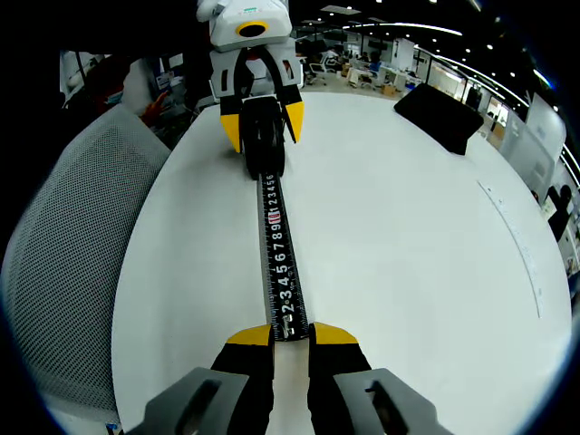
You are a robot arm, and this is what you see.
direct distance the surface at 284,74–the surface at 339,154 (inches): 5.1
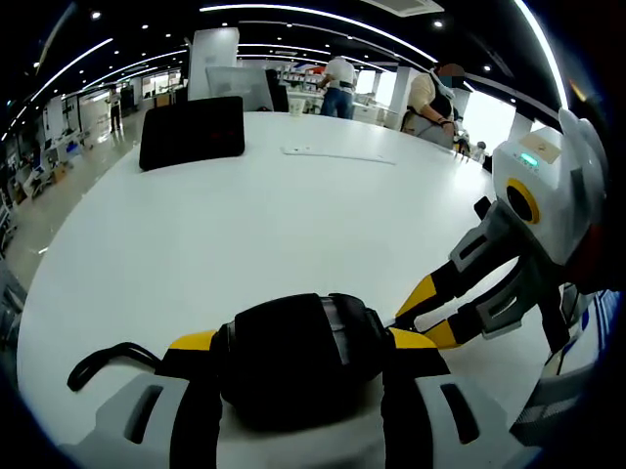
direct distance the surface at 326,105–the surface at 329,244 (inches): 107.3
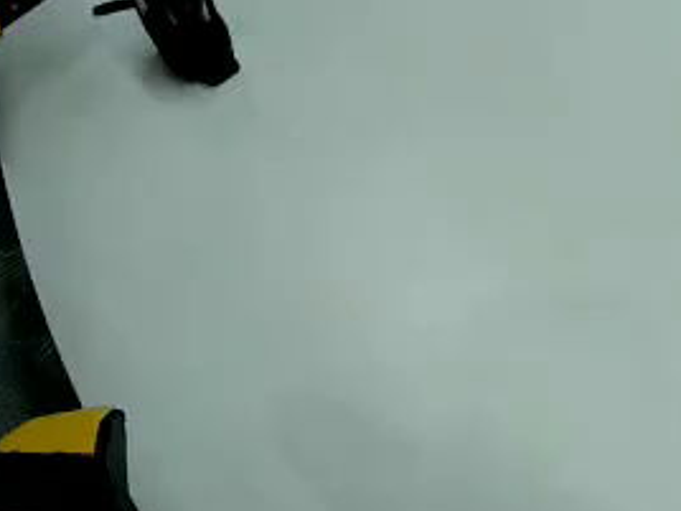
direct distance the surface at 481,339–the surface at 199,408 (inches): 4.9
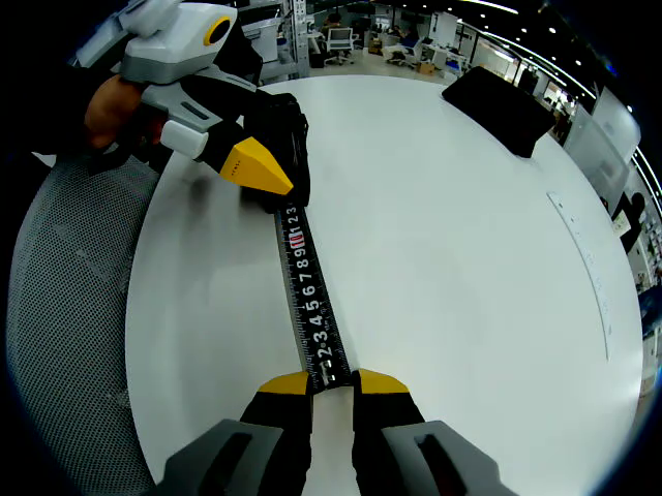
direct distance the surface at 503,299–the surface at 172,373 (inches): 10.8
